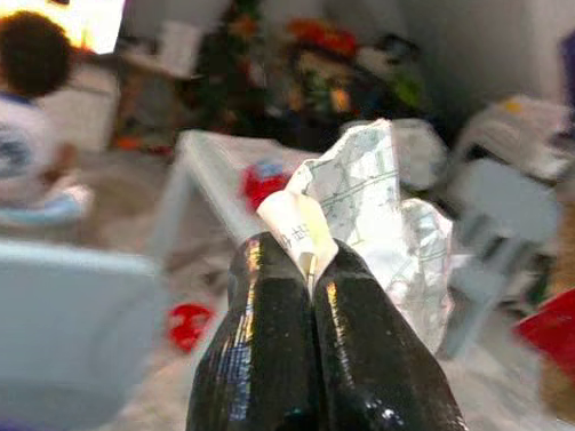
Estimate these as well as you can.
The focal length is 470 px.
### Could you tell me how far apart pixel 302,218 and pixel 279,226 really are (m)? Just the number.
0.005

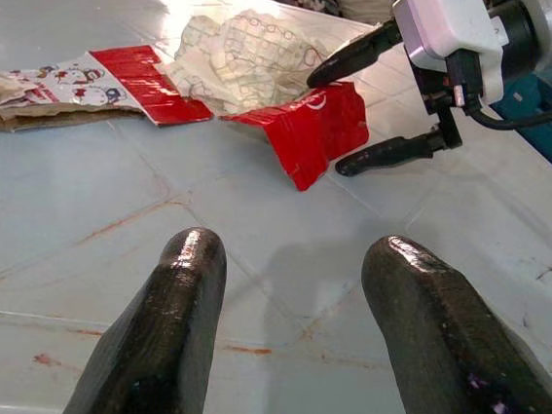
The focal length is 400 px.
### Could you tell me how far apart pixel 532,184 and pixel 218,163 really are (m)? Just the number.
0.272

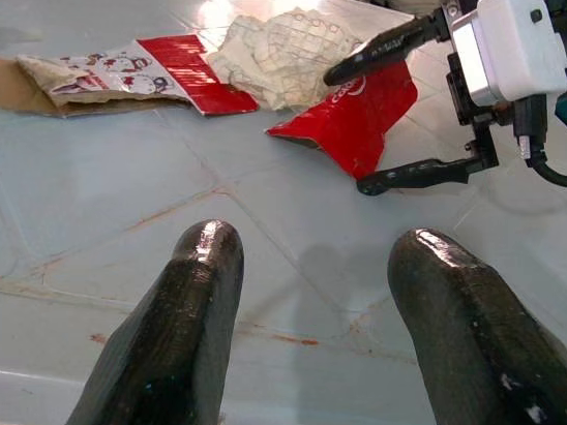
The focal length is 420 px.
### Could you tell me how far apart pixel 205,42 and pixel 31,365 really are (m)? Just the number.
0.339

